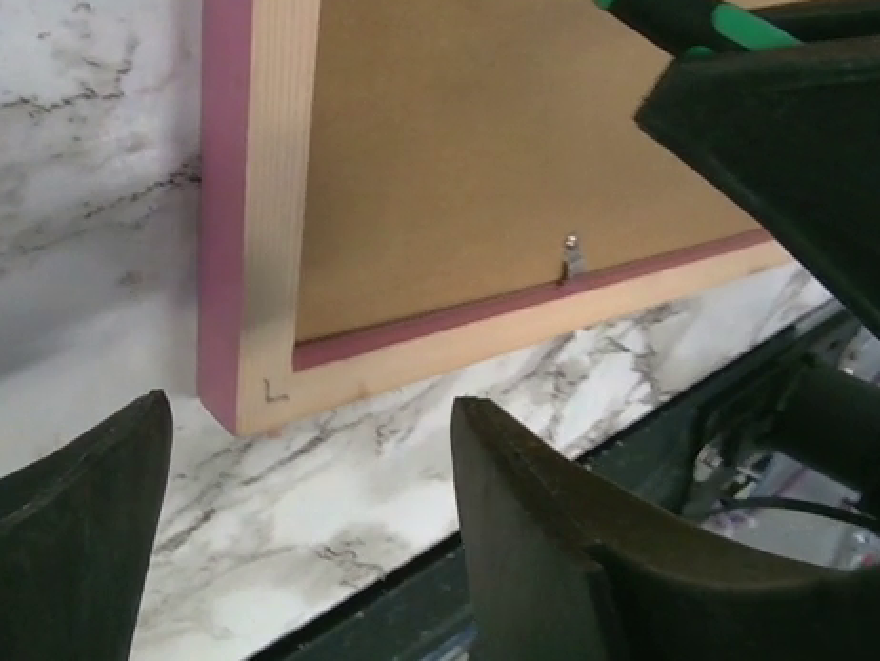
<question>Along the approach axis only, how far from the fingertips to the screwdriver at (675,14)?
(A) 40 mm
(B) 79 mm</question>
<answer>(A)</answer>
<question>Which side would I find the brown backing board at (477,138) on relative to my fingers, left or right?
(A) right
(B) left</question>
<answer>(A)</answer>
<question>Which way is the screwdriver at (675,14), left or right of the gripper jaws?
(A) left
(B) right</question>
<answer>(B)</answer>
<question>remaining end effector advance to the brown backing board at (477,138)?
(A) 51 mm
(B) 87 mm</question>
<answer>(B)</answer>
